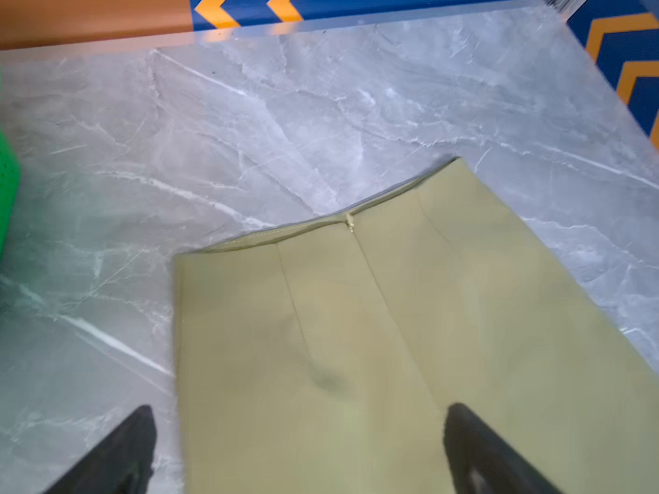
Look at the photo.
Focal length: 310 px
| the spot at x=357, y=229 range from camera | 30 centimetres |
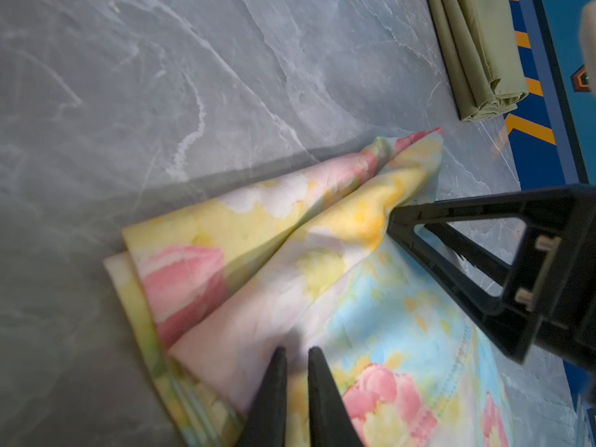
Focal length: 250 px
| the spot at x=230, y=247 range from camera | 9 centimetres |
